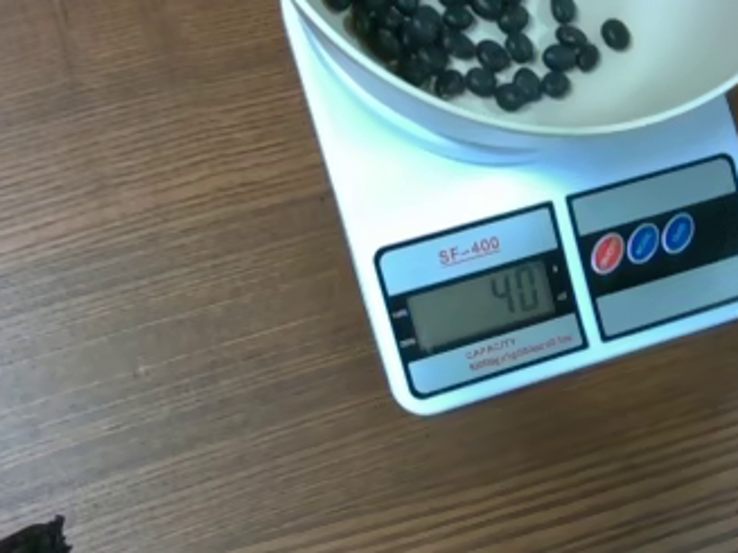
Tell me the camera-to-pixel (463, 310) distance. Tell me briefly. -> The estimated depth of pixel (463, 310) from the camera is 0.259 metres.
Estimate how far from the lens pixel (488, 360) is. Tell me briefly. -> In camera coordinates, pixel (488, 360) has a depth of 0.259 metres.
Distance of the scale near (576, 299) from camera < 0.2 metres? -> no
